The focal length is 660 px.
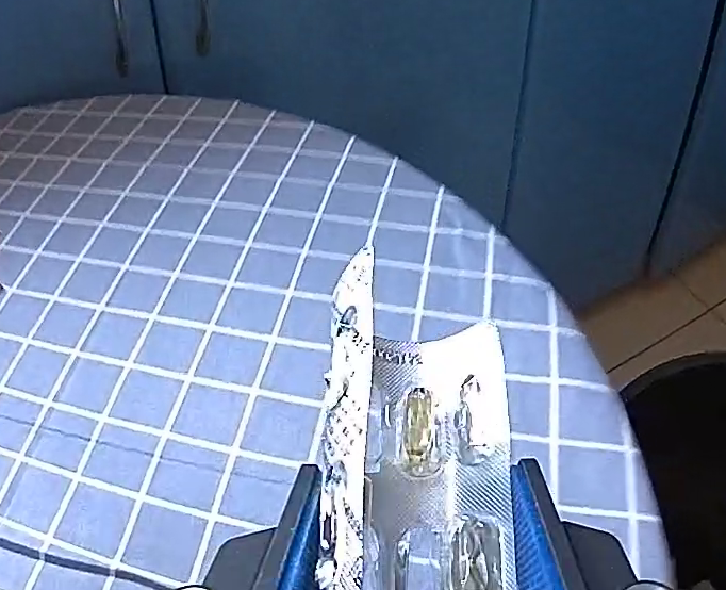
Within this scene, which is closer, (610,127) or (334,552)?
(334,552)

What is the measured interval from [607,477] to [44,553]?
0.189 meters

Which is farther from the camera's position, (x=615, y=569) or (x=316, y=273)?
(x=316, y=273)

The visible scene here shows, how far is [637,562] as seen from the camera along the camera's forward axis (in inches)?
6.98

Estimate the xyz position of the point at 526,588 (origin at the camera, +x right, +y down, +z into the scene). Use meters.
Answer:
(0.026, 0.047, 0.096)

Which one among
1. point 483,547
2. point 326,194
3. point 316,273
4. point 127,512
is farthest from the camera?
point 326,194

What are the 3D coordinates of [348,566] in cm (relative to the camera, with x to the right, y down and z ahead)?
(-0.3, 4.1, 9.3)

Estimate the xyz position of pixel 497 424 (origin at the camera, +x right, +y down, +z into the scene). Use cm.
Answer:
(2.6, 2.5, 12.3)

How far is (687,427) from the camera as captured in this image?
1.170 ft

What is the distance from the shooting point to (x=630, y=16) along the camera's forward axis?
2.205 feet

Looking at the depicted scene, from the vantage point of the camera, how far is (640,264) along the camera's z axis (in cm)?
105.6

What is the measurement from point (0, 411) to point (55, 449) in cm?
3.5

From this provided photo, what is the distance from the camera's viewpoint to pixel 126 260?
0.938ft

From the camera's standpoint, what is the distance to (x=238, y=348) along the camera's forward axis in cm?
24.7

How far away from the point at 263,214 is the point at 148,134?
114 millimetres

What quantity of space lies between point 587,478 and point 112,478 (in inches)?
6.30

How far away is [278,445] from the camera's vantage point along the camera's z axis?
21.6 cm

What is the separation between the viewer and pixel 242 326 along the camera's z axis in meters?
0.256

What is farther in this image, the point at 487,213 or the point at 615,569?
the point at 487,213

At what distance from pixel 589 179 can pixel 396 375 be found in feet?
2.540

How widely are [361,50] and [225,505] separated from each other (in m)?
0.445

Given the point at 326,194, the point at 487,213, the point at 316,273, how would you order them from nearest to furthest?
1. the point at 316,273
2. the point at 326,194
3. the point at 487,213

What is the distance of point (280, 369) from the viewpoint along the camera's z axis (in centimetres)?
24.0
